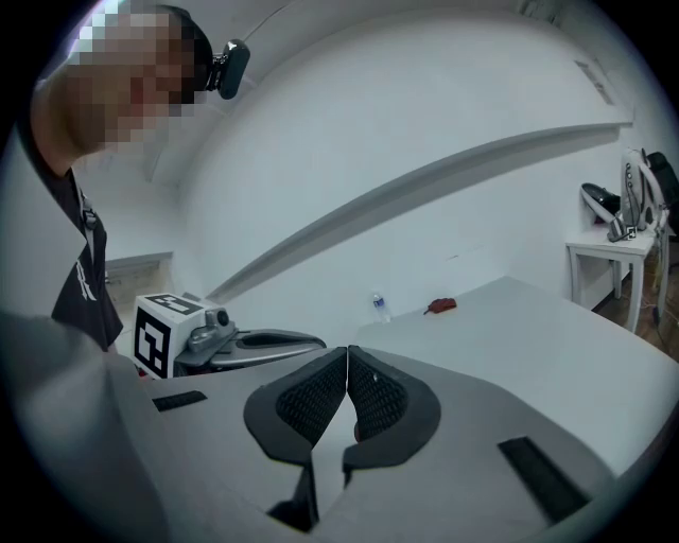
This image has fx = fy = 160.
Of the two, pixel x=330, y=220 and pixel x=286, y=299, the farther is pixel x=286, y=299.
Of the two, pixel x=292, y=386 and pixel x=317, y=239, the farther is pixel x=317, y=239.
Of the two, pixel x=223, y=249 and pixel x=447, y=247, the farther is pixel x=223, y=249.
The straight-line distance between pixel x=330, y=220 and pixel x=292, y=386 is 886 millimetres.
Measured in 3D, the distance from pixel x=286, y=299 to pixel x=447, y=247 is 1094 millimetres.
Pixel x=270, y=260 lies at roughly 1111 millimetres from the camera.
